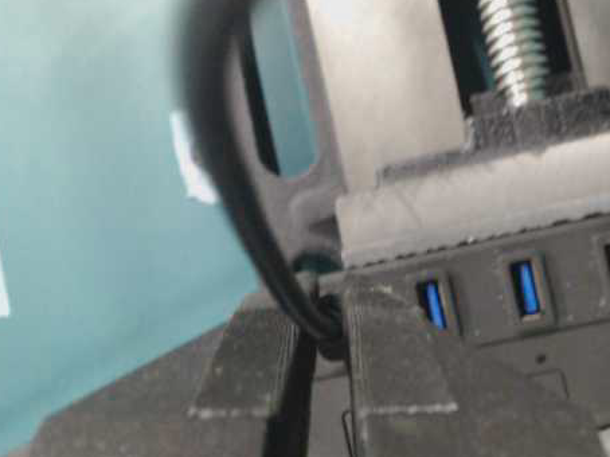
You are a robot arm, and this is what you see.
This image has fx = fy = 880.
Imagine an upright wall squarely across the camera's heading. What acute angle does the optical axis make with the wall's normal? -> approx. 80 degrees
